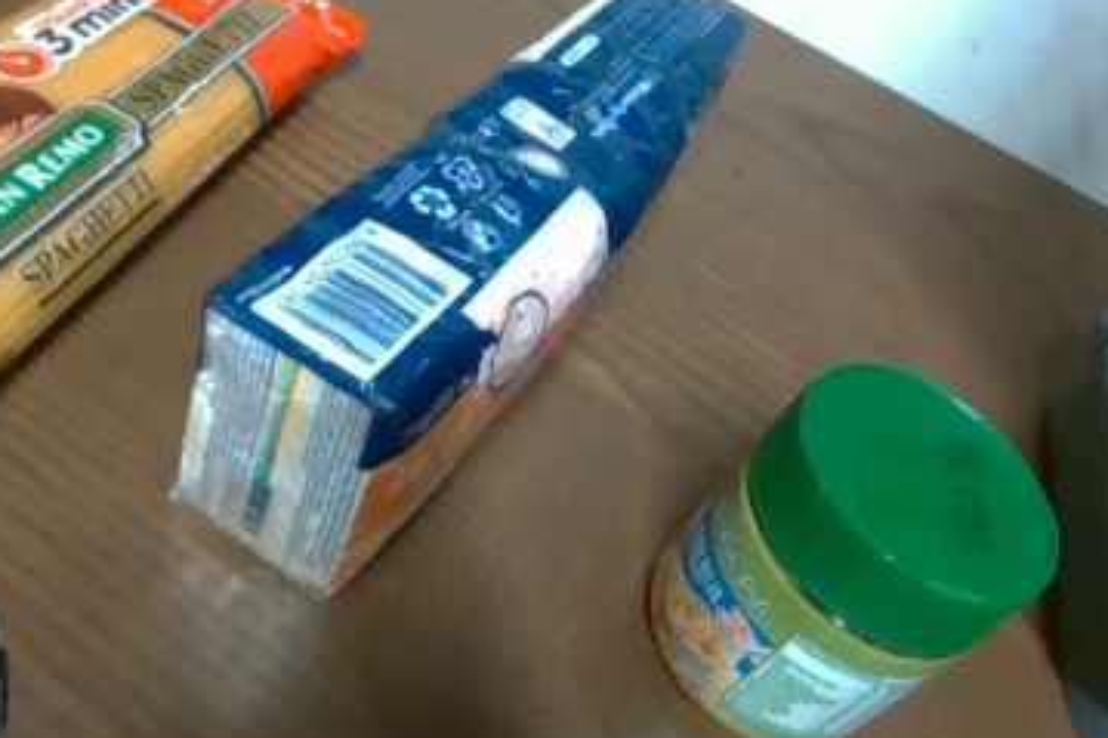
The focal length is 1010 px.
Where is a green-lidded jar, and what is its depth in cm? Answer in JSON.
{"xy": [865, 557], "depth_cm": 21.1}
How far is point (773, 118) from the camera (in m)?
0.508
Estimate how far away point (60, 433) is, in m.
0.259
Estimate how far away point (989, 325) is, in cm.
44.1
